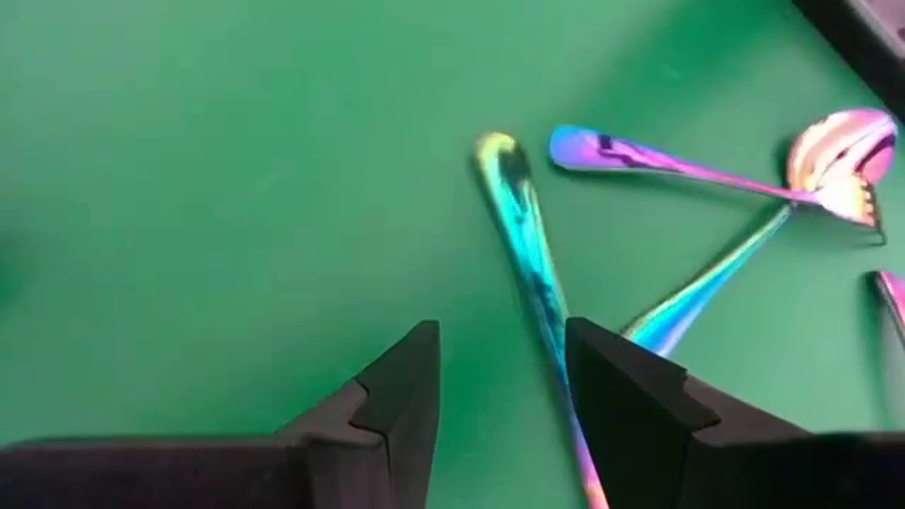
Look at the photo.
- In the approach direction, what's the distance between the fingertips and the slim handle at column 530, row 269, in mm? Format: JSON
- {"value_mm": 49}
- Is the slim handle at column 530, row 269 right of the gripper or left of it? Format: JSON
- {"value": "right"}
